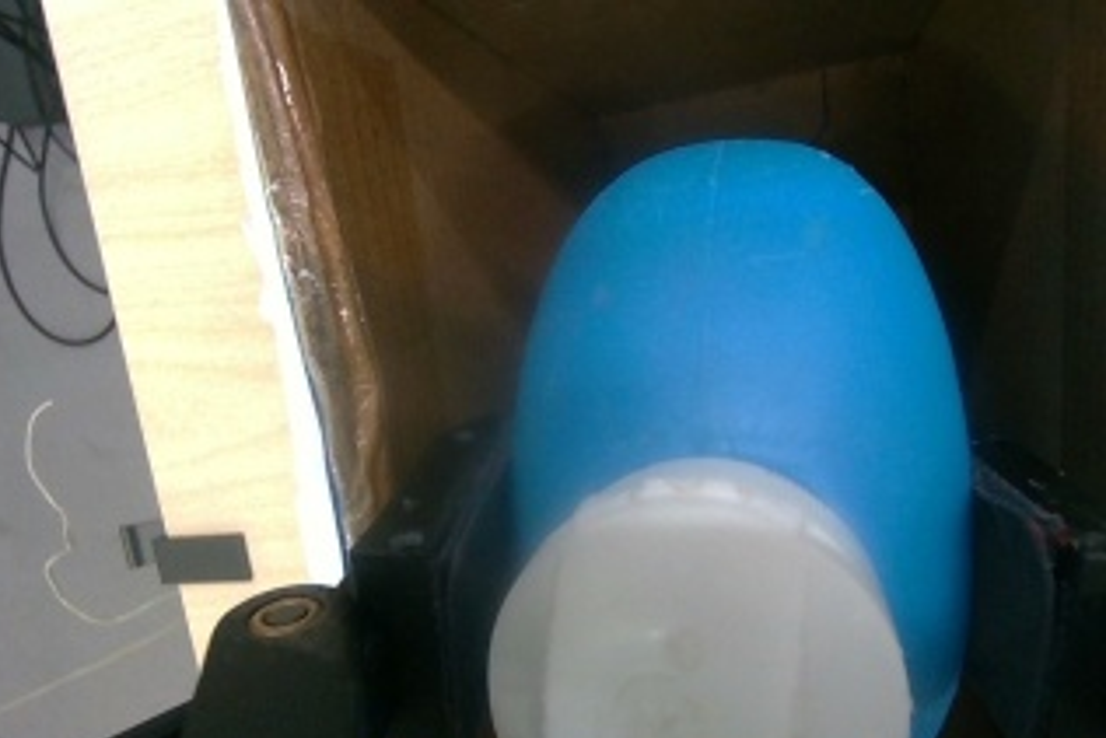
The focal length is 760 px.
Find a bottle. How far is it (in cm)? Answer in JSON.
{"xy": [729, 638], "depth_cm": 6.0}
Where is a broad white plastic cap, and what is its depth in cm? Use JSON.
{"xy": [701, 697], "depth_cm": 6.0}
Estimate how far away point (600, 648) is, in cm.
6.0
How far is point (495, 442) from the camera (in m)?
0.090
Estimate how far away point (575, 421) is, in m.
0.078
